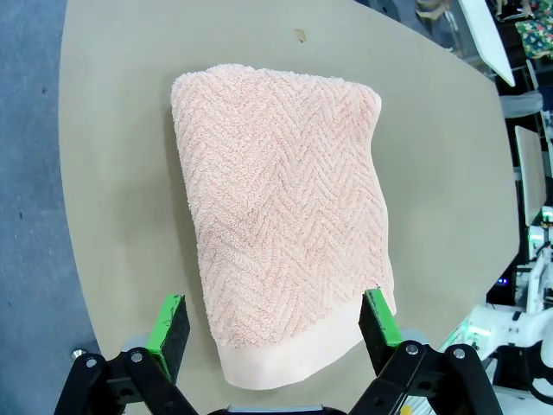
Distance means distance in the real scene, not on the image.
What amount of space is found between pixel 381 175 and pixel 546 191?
2.80 metres

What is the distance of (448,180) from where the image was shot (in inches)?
20.28

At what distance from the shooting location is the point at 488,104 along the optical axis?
2.438 ft

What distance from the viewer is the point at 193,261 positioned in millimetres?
252

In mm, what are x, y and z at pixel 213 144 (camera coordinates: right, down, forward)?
(-43, -47, 213)

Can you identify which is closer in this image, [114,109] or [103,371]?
[103,371]

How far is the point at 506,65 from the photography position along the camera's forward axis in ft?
3.58

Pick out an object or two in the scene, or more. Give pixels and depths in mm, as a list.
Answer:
- towel (282, 220): 239 mm

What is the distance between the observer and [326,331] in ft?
0.85

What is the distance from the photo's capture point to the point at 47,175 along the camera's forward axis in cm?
84.0

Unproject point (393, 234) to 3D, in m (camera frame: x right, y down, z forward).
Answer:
(0.160, 0.030, 0.405)

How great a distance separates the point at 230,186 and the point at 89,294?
0.445ft

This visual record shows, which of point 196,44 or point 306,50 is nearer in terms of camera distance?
point 196,44

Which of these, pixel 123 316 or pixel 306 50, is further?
pixel 306 50

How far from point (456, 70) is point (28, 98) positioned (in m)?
1.29

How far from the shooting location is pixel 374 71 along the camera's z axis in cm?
40.6

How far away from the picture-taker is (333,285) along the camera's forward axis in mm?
265

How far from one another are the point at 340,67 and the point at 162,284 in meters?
0.32
